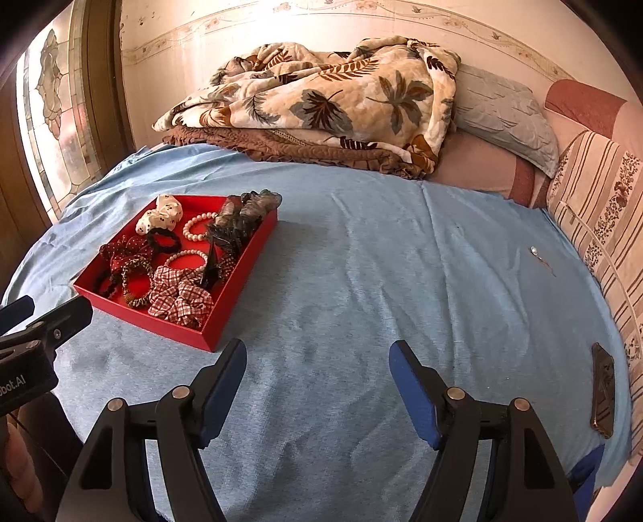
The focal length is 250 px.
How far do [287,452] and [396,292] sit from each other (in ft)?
0.691

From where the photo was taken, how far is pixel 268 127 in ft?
1.667

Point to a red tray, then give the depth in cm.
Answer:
(189, 331), 19.3 cm

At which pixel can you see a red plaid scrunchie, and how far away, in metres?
(181, 299), 0.207 metres

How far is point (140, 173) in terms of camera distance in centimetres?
52.8

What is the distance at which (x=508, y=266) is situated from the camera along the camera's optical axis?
0.319 metres

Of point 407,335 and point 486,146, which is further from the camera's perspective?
point 486,146

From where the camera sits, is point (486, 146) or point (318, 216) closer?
point (318, 216)

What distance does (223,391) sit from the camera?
7.7 cm

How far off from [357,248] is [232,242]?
16.6 cm

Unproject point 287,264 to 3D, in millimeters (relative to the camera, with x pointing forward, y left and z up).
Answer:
(308, 37, 15)

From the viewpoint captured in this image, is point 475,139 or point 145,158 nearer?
point 475,139

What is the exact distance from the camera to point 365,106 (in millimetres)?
437

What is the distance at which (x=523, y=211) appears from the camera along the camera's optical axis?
47.4cm

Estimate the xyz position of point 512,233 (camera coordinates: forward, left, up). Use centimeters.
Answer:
(38.9, -40.5, 8.9)

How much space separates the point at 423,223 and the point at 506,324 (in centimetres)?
21.9

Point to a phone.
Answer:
[603, 396]

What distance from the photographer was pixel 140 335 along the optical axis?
214mm

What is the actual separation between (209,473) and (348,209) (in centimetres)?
40.7

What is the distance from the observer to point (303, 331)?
0.789 ft

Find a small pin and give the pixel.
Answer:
(535, 253)
